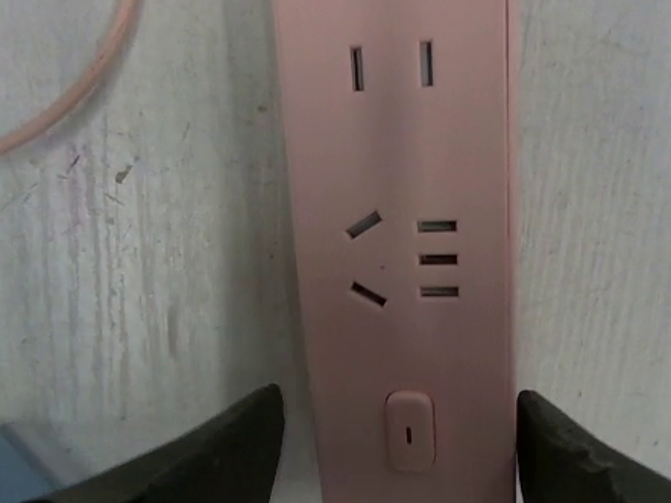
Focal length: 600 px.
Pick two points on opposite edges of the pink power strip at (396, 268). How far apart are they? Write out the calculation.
Actual size ≈ 4.1 cm
Edges: (299, 274), (510, 263)
Size in the image = √((510 - 299)² + (274 - 263)²) = 211 px
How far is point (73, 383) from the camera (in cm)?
14.1
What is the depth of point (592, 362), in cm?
16.6
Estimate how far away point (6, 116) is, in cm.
12.4
